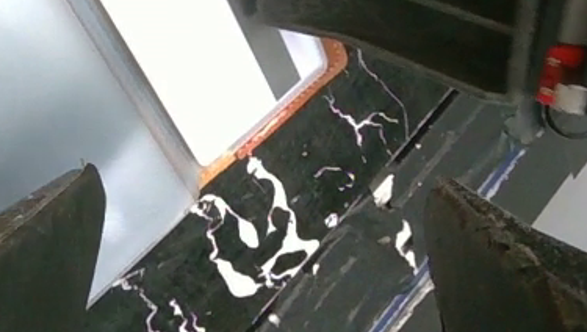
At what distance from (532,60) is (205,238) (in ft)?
0.426

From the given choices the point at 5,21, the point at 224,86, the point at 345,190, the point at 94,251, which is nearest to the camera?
the point at 94,251

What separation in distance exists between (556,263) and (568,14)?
0.260 feet

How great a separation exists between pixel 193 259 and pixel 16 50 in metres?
0.103

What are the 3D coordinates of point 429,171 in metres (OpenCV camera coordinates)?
(0.063, 0.002, 0.318)

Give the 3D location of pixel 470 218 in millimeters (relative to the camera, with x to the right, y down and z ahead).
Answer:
(29, 8, 115)

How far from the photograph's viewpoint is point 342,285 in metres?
0.306

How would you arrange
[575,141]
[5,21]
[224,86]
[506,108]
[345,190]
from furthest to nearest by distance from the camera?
[575,141], [506,108], [345,190], [224,86], [5,21]

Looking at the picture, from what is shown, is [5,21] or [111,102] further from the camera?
[111,102]

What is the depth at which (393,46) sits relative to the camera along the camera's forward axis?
0.188 metres

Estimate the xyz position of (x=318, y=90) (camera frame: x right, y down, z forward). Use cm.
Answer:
(0.9, -2.8, 25.0)

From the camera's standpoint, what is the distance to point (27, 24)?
0.548ft

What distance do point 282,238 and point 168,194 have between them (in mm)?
68

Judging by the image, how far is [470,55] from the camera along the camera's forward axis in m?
0.177

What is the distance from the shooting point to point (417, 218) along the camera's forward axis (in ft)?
1.059

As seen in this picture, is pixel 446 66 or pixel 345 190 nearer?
pixel 446 66

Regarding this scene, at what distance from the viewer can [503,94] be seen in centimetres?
17.4

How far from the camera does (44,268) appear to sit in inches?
4.34

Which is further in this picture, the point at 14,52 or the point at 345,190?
the point at 345,190

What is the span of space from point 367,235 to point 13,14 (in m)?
0.186

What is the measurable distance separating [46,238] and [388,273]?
233 millimetres

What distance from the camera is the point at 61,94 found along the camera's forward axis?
17.9cm

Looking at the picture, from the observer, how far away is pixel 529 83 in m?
0.168
